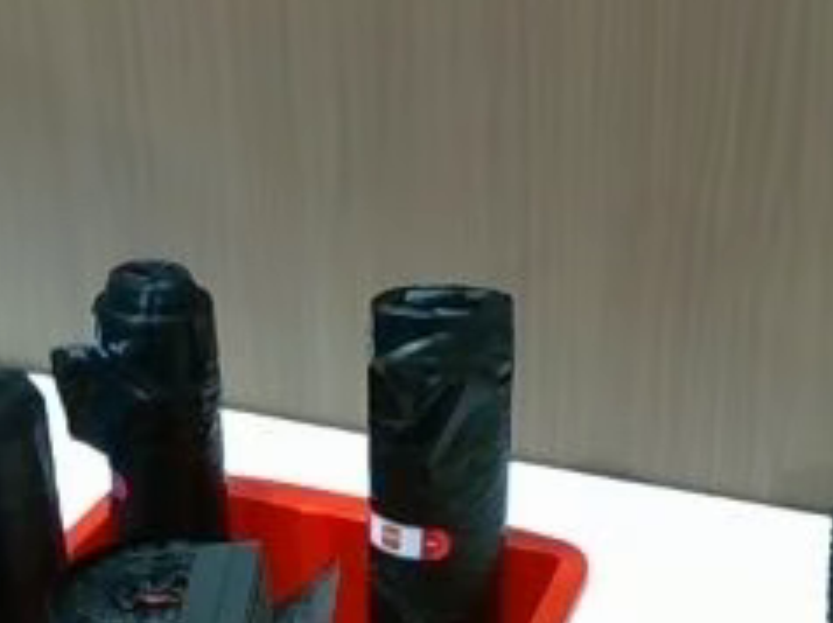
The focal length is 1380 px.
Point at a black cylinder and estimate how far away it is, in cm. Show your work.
Pixel: (442, 341)
Edge pixels: (372, 539), (498, 539)
Size in the image = 498 − 372 = 126 px
True size ≈ 4.0 cm
Distance = focal length × true size ÷ size in the image = 1380 × 4.0 ÷ 126 = 43.8 cm
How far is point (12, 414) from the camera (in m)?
0.365
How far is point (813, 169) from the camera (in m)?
0.571
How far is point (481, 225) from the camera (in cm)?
62.7
